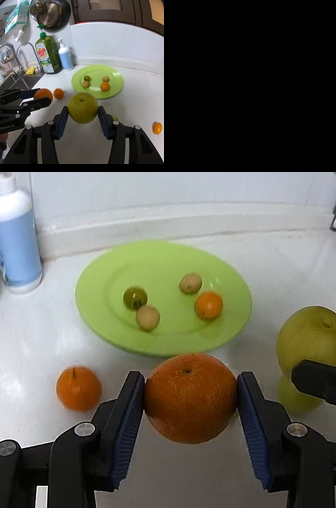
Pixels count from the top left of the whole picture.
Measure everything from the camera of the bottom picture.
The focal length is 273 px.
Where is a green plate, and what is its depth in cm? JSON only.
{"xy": [104, 292], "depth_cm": 32.9}
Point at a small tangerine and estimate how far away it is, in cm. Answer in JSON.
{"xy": [79, 388], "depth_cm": 20.4}
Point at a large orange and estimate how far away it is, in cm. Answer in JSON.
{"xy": [191, 398], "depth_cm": 10.2}
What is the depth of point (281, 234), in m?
0.579
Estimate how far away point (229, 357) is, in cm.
29.5
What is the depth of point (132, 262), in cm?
38.5
